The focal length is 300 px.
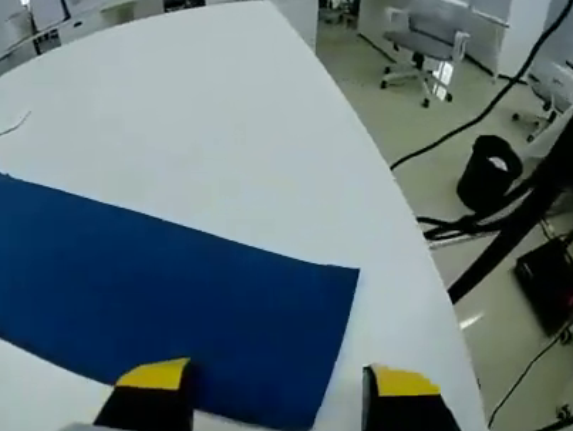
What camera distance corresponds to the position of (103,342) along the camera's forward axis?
0.136 m

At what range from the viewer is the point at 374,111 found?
67.54 inches

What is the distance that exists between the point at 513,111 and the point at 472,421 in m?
2.940

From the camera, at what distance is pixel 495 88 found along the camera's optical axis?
89.91 inches

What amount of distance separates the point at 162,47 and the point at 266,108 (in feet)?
1.060

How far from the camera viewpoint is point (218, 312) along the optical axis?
0.153 metres

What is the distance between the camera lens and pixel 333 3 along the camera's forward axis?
3.360m

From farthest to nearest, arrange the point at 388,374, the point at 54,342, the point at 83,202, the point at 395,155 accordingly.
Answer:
the point at 395,155 > the point at 83,202 > the point at 54,342 > the point at 388,374

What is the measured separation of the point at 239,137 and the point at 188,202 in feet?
0.273

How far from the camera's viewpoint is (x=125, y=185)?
22.0 cm

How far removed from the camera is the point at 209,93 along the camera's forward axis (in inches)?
12.35

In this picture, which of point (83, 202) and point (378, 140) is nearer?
point (83, 202)

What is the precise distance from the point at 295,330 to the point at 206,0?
7.440 ft

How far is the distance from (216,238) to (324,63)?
241.5 cm

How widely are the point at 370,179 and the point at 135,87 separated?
1.063 feet

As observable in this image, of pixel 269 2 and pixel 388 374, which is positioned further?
pixel 269 2

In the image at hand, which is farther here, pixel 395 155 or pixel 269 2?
pixel 395 155

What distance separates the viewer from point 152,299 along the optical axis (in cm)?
15.5

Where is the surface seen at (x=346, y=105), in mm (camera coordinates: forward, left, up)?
(295, -63, 114)

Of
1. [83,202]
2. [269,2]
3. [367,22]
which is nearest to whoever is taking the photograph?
[83,202]

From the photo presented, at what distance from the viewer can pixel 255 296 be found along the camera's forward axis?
0.159m

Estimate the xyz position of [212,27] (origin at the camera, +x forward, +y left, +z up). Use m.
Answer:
(0.512, 0.145, 0.384)

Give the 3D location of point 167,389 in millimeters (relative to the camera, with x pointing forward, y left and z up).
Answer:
(80, 38, -57)
